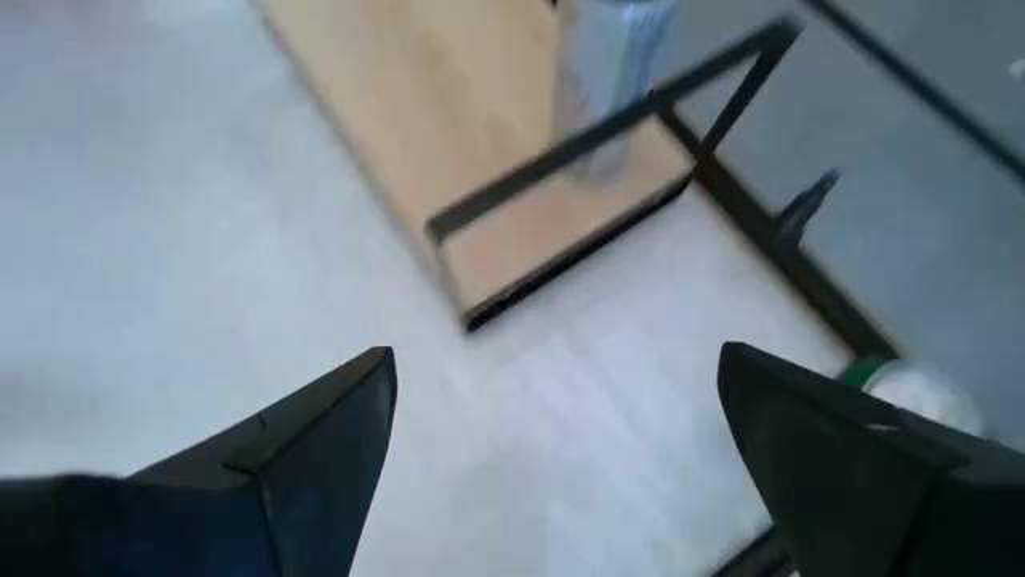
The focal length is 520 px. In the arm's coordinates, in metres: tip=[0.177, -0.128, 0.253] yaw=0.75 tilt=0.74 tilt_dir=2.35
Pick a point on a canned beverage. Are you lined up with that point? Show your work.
Canned beverage: at (610, 29)
Going straight down, the gripper lands at: (538, 457)
Error right in the image ≈ 0.033 m
Error up in the image ≈ 0.173 m
Image right, in the arm's axes = (cos(yaw), sin(yaw)) = (cos(0.75), sin(0.75)) = (0.732, 0.682)
Image up, in the arm's axes = (-sin(yaw), cos(yaw)) = (-0.682, 0.732)
Move = error right × image right + error up × image up = 0.033 × (0.732, 0.682) + 0.173 × (-0.682, 0.732) = (-0.094, 0.149) m
Target = tip + move = (0.177, -0.128) + (-0.094, 0.149) = (0.083, 0.021) m
Length of the move = √((-0.094)² + 0.149²) = 0.176 m
Lined up (within 0.02 m)? 0.176 ≥ 0.02, so no
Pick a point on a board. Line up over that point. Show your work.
Board: at (428, 72)
Going straight down, the gripper lands at: (538, 457)
Error right in the image ≈ -0.081 m
Error up in the image ≈ 0.282 m
Image right, in the arm's axes = (cos(yaw), sin(yaw)) = (cos(0.75), sin(0.75)) = (0.732, 0.682)
Image up, in the arm's axes = (-sin(yaw), cos(yaw)) = (-0.682, 0.732)
Move = error right × image right + error up × image up = -0.081 × (0.732, 0.682) + 0.282 × (-0.682, 0.732) = (-0.252, 0.151) m
Target = tip + move = (0.177, -0.128) + (-0.252, 0.151) = (-0.075, 0.023) m
Length of the move = √((-0.252)² + 0.151²) = 0.294 m
Lined up already (within 0.02 m)? 0.294 ≥ 0.02, so no
